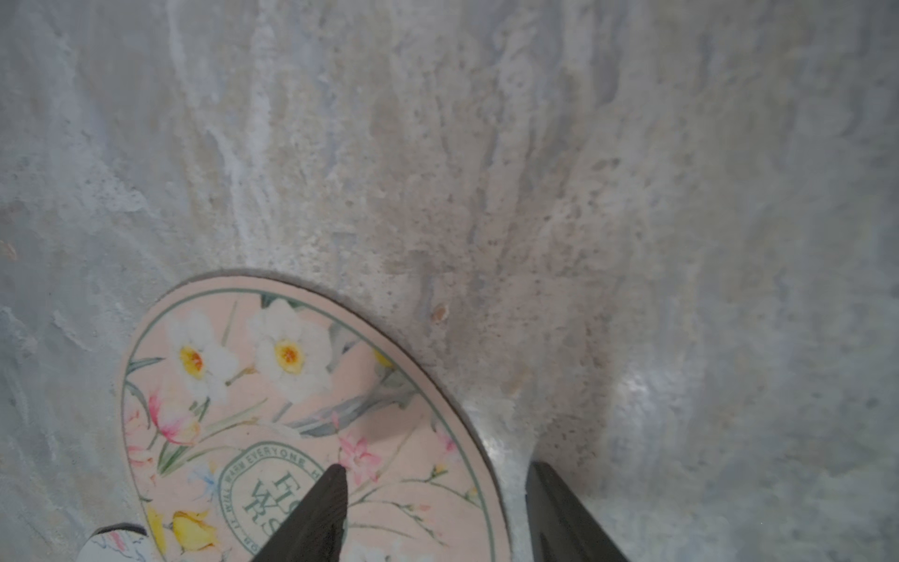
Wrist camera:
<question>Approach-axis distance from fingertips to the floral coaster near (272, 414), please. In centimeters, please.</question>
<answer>2.6 centimeters</answer>
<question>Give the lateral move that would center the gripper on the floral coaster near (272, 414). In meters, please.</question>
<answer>0.064 meters left</answer>
